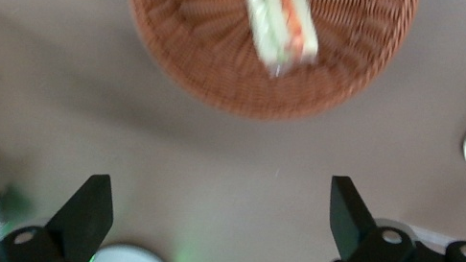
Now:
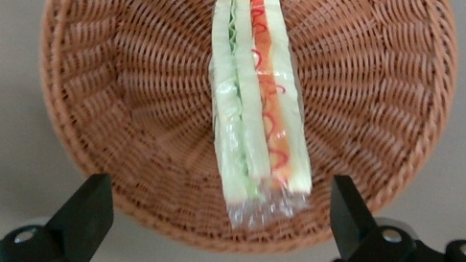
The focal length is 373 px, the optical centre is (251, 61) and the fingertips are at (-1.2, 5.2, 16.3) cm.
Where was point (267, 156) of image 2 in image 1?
[287, 32]
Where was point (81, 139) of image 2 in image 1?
[164, 50]
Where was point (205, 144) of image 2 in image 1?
[247, 49]
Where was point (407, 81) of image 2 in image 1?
out of view
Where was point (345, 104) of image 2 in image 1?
[346, 2]
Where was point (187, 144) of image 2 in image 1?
[233, 50]
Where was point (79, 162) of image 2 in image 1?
[164, 68]
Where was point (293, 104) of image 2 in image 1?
[302, 0]
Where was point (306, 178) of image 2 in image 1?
[314, 42]
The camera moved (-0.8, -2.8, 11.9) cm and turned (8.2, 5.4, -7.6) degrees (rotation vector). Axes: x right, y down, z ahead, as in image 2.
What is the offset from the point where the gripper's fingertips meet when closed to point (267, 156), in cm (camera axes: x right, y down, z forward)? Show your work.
Match in image 1: (287, 32)
Lens distortion: small
With the camera's turn undone = (287, 32) rotated by (-8.2, -5.4, 7.6) degrees = (252, 88)
Parallax in y = 88 - 156 = -68 px
Pixels from centre = 88 - 61 = 27 px
Depth = (focal length * move down - pixels from centre * move ahead) / parallax = (373 * (-2.8) - 27 * 11.9) / (-68) = (-1044.4 - 321.3) / (-68) = -1365.7 / (-68) = 20.1 cm
Right of the camera = (x - centre x) * depth / focal length = (267 - 251) * 20.1 / 373 = 0.9 cm
Down from the camera = (y - centre y) * depth / focal length = (156 - 61) * 20.1 / 373 = 5.1 cm
From the fingertips = (right, down, depth) - fingertips = (0.9, 5.1, 20.1) - (-1.2, 5.2, 16.3) = (2.1, -0.1, 3.8) cm
Between the fingers? no
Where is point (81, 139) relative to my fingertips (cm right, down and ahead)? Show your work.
Match in image 1: (164, 50)
Lens distortion: small
With the camera's turn undone = (164, 50) rotated by (-8.2, -5.4, 7.6) degrees = (124, 90)
Parallax in y = 90 - 139 = -49 px
Pixels from centre = 90 - 61 = 29 px
Depth = (focal length * move down - pixels from centre * move ahead) / parallax = (373 * (-2.8) - 29 * 11.9) / (-49) = (-1044.4 - 345.1) / (-49) = -1389.5 / (-49) = 28.4 cm
Right of the camera = (x - centre x) * depth / focal length = (81 - 251) * 28.4 / 373 = -12.9 cm
Down from the camera = (y - centre y) * depth / focal length = (139 - 61) * 28.4 / 373 = 5.9 cm
From the fingertips = (right, down, depth) - fingertips = (-12.9, 5.9, 28.4) - (-1.2, 5.2, 16.3) = (-11.7, 0.7, 12.1) cm
Between the fingers? no
